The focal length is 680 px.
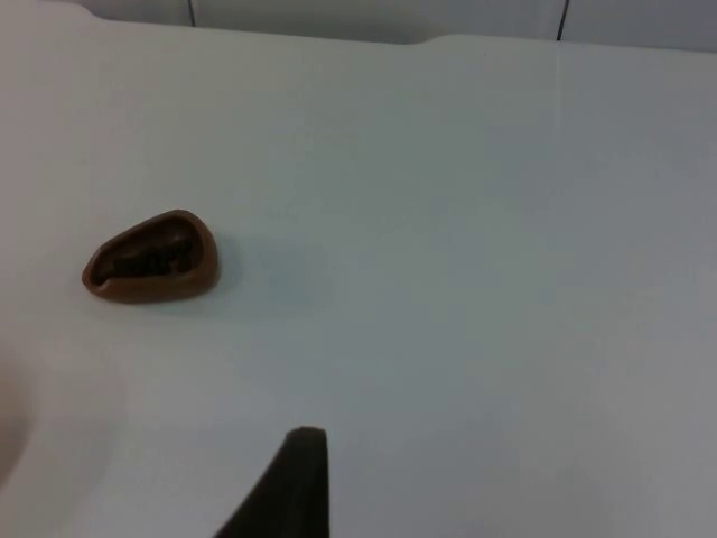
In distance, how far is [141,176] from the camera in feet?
1.92

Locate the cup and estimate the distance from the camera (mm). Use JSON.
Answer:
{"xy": [152, 258], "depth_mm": 508}

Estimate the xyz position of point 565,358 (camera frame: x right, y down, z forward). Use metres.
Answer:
(0.140, 0.047, 0.460)

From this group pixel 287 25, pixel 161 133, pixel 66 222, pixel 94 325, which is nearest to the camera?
pixel 94 325

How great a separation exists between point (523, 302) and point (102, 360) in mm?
296

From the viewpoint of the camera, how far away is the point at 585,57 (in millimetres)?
690

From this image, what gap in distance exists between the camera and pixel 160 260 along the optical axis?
0.51m

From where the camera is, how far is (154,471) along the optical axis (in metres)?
0.41

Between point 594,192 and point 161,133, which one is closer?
point 594,192

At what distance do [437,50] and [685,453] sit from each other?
0.46 m

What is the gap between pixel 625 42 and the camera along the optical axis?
2.308 feet

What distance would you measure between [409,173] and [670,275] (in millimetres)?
220

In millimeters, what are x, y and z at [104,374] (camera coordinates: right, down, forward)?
(-168, 58, 458)

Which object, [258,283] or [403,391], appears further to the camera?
[258,283]

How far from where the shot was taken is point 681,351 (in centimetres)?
46.2

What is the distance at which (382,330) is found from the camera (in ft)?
1.57

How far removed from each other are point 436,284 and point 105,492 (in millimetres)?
260

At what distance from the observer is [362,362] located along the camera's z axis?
460 mm
